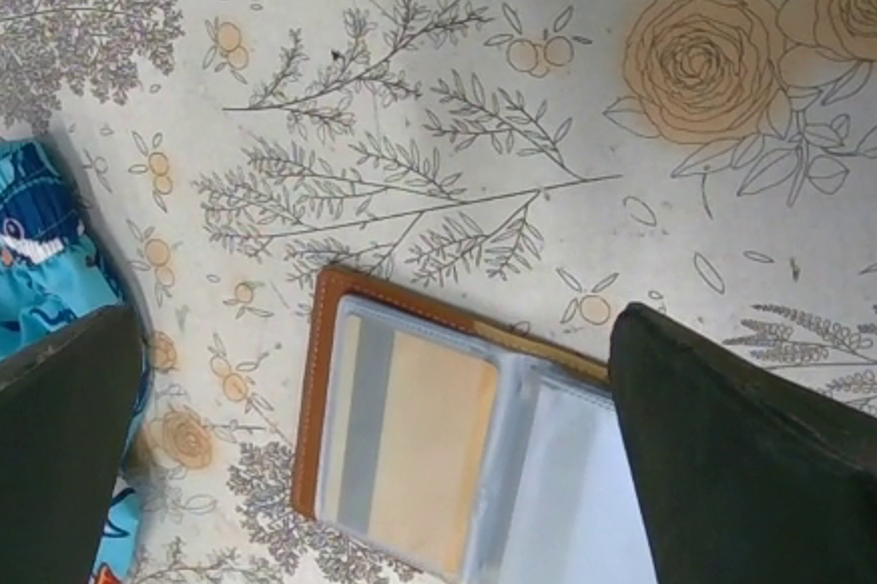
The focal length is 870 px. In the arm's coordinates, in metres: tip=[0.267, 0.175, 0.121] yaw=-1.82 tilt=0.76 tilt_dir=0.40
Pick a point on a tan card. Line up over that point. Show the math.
Tan card: pixel (438, 444)
Going straight down, the gripper lands at: (584, 175)
Offset right in the image ≈ -0.040 m
Offset up in the image ≈ -0.093 m
Image right, in the arm's axes = (cos(yaw), sin(yaw)) = (cos(-1.82), sin(-1.82)) = (-0.247, -0.969)
Image up, in the arm's axes = (-sin(yaw), cos(yaw)) = (0.969, -0.247)
Move = offset right × image right + offset up × image up = -0.040 × (-0.247, -0.969) + (-0.093) × (0.969, -0.247) = (-0.080, 0.062) m
Goal = tip + move = (0.267, 0.175) + (-0.080, 0.062) = (0.187, 0.237) m
Length of the move = √((-0.080)² + 0.062²) = 0.101 m
Already lined up (within 0.02 m)? 0.101 ≥ 0.02, so no
